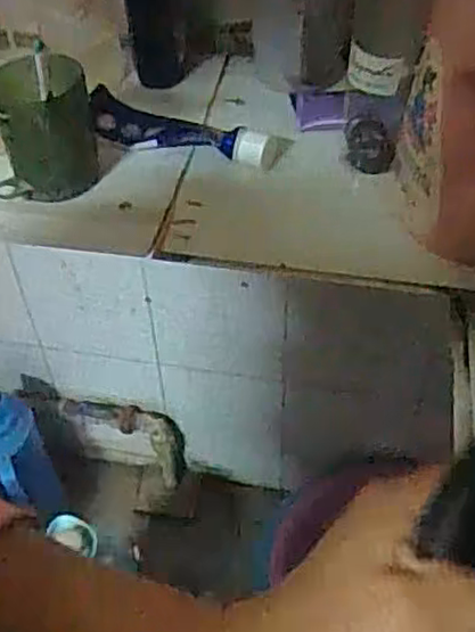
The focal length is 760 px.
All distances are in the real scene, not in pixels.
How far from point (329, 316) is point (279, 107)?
1.353ft

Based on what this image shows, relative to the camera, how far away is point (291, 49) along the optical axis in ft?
2.135

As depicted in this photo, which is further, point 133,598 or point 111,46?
point 111,46

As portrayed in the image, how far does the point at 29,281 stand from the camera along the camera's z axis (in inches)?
41.47

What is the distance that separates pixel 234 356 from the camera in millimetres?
1130

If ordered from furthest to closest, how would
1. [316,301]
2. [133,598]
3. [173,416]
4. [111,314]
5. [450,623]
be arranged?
[173,416]
[111,314]
[316,301]
[133,598]
[450,623]

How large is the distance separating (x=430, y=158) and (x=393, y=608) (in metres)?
0.346

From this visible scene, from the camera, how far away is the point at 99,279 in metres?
1.042

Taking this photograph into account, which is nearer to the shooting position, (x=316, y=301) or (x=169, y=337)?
(x=316, y=301)

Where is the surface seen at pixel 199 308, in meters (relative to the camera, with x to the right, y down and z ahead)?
(-0.053, -0.012, 1.065)

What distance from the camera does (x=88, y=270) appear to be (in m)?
1.025

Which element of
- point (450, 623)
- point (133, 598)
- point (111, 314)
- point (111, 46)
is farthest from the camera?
point (111, 314)

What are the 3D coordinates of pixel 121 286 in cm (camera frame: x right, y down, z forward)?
(-16.3, -4.2, 104.9)

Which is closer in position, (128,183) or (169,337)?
(128,183)

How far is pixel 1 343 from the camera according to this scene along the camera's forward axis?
1.171m

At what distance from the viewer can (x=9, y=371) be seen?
1215 mm

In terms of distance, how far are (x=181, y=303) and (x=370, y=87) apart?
0.558m

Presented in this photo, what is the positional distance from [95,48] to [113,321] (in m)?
0.494

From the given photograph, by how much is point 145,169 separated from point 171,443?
729 millimetres

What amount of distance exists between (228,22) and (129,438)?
763 millimetres

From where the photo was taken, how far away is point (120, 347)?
1159mm

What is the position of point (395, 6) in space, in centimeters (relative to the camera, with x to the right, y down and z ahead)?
(13.5, -26.4, 63.5)

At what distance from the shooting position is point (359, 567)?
9.63 inches
